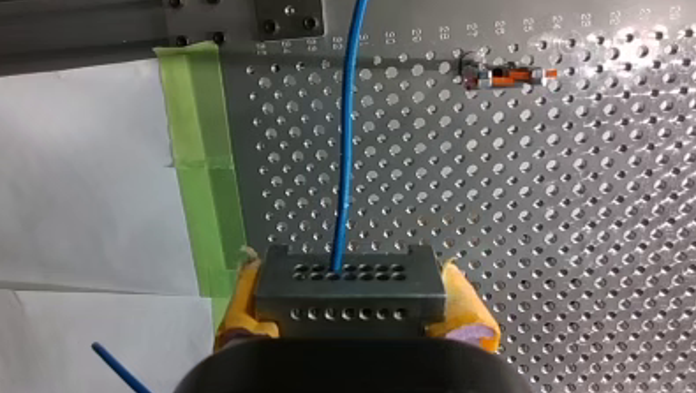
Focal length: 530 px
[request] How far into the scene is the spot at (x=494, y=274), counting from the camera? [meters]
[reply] about 0.446 m
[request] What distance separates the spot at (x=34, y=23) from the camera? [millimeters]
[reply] about 433 mm
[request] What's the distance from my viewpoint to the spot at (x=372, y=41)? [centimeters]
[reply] about 40.5 cm
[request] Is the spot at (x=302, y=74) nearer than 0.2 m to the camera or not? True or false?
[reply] false
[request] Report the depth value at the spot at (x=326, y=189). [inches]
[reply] about 17.3 in
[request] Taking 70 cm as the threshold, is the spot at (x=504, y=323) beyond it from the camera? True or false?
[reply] false
